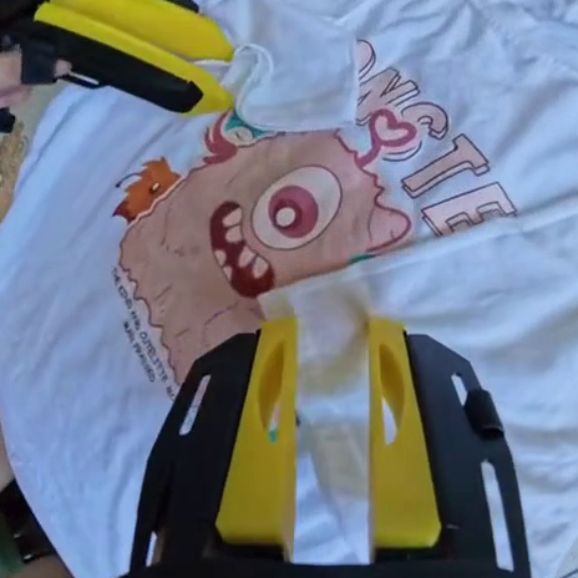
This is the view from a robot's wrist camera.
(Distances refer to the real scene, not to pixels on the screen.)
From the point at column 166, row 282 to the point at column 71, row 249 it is 103 millimetres.
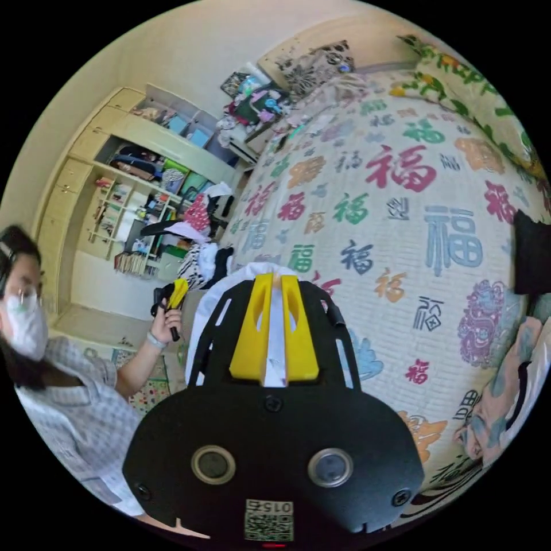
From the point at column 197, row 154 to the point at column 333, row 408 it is 2367 millimetres.
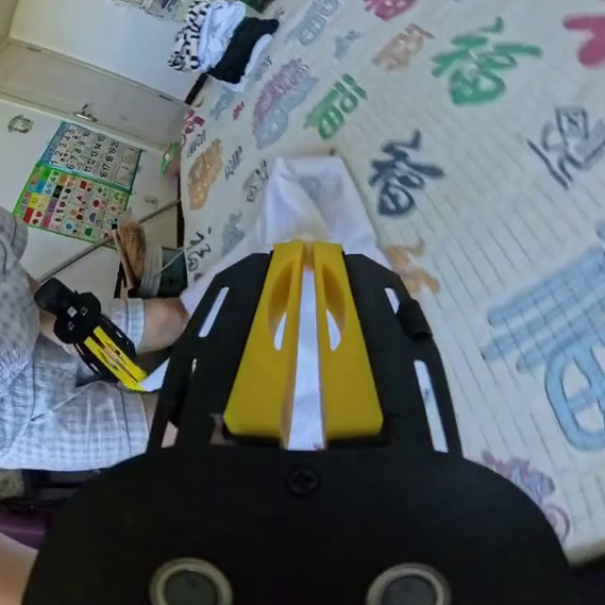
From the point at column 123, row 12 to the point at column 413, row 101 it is 2566 millimetres.
